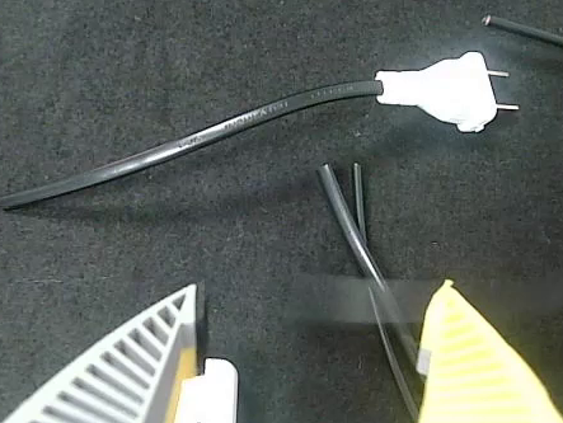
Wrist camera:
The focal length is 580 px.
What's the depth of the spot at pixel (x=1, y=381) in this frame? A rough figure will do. 16 cm
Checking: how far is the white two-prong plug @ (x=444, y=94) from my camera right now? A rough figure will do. 18 cm
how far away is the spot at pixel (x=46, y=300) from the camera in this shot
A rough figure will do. 17 cm
